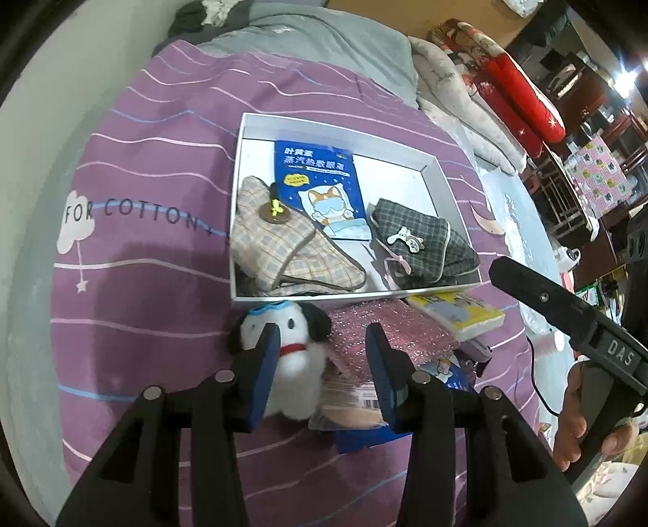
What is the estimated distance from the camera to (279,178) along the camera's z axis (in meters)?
0.238

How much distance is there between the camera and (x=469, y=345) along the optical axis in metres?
0.191

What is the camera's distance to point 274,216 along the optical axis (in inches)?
6.95

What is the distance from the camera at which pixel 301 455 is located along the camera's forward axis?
0.140m

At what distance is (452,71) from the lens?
454 mm

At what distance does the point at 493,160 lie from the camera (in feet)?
2.357

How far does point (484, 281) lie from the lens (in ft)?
0.929

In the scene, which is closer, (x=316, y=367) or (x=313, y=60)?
(x=316, y=367)

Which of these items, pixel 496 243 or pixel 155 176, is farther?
pixel 496 243

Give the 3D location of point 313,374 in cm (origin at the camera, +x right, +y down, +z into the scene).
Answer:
(-0.4, 5.9, 12.8)

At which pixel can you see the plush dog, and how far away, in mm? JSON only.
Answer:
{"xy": [290, 357], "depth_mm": 130}

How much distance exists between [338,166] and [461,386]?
256 millimetres

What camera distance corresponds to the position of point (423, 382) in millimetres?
72

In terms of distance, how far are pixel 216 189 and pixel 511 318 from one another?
0.390 metres

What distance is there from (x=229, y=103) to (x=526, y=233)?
90.2 cm

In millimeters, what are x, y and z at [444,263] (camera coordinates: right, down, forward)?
(118, -4, 217)

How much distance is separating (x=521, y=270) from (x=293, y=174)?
0.220 meters

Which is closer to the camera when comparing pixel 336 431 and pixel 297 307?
pixel 336 431
